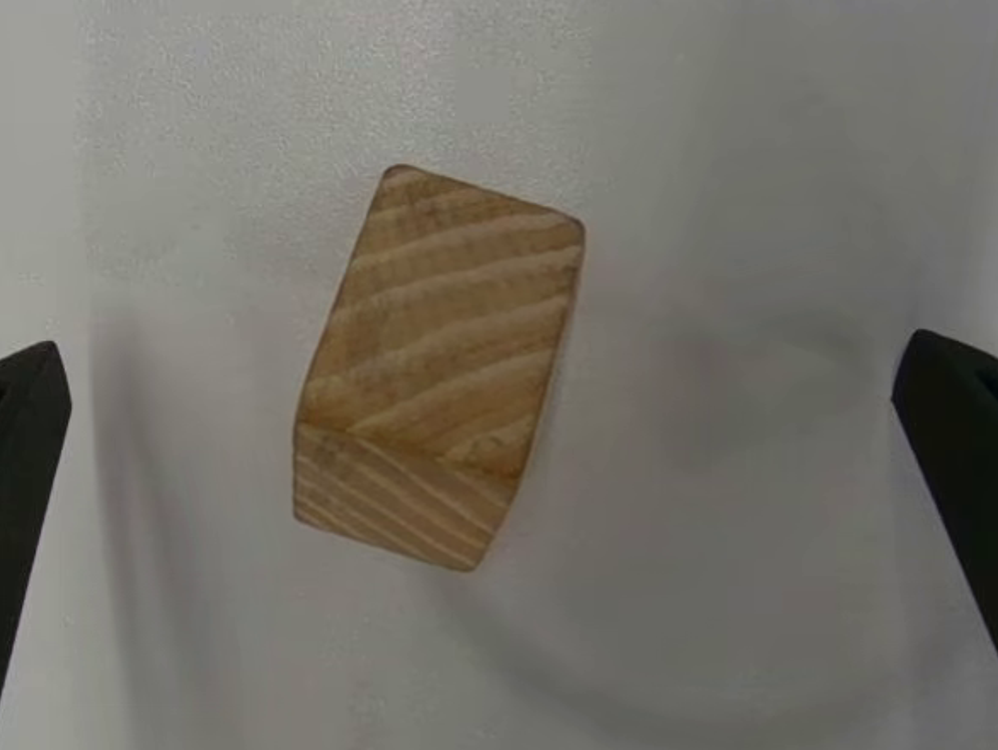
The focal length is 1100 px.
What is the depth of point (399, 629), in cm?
15.0
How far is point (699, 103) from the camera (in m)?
0.123
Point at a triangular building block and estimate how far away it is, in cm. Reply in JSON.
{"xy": [433, 365], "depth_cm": 12.0}
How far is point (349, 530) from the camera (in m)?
0.144
